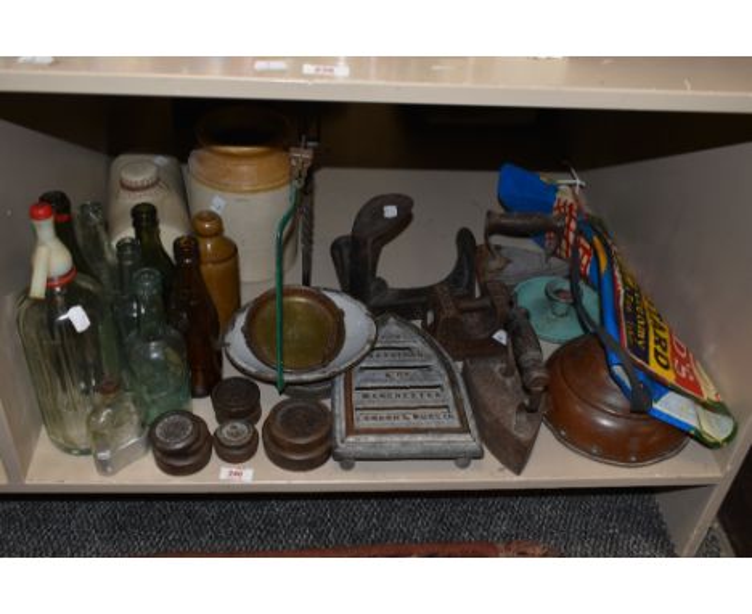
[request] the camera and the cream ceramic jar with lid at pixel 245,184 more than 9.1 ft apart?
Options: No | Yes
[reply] No
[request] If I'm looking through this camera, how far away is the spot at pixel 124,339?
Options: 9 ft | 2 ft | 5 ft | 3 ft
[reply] 5 ft
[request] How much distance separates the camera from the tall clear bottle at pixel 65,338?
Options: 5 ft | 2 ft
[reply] 5 ft
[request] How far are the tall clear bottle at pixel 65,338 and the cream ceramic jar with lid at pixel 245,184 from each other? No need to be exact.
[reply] 1 ft
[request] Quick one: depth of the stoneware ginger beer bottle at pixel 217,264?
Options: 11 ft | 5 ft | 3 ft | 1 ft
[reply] 5 ft
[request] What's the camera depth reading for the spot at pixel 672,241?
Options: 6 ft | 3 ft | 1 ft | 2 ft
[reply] 6 ft
